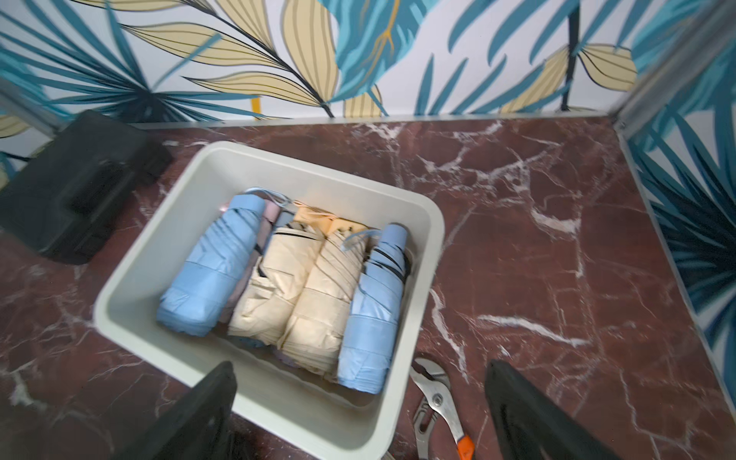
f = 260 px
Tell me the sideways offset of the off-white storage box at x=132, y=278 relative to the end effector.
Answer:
23.6 cm to the left.
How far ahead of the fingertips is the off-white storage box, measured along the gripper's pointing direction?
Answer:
Around 14.9 cm.
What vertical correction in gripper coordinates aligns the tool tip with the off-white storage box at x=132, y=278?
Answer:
7.4 cm down.
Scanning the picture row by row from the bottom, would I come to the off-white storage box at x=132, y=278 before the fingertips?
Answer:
No.
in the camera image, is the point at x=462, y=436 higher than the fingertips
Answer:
No.
